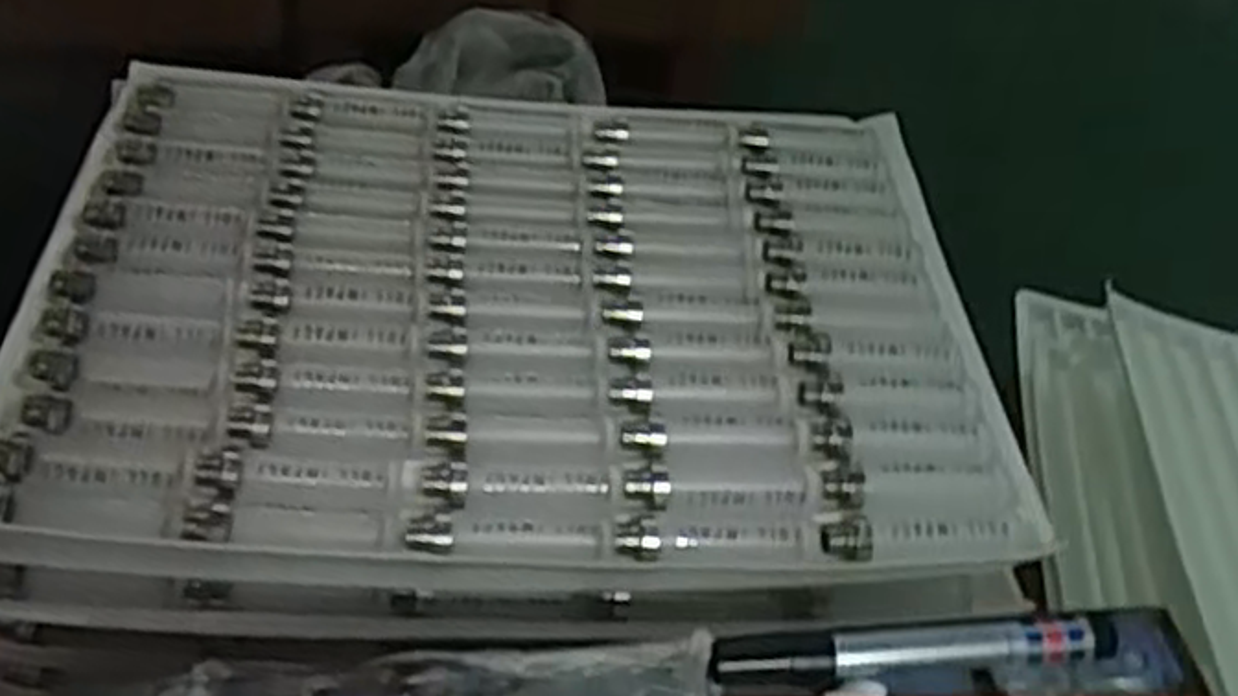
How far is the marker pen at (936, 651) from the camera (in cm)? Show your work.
Edge pixels: (709, 666), (1114, 638)
Actual size across the line of sight ≈ 13.4 cm
Apparent size = √((1114 − 709)² + (666 − 638)²) = 406 px
Focal length ≈ 1290 px
Distance = focal length × actual size / apparent size = 1290 × 13.4 / 406 = 42.6 cm
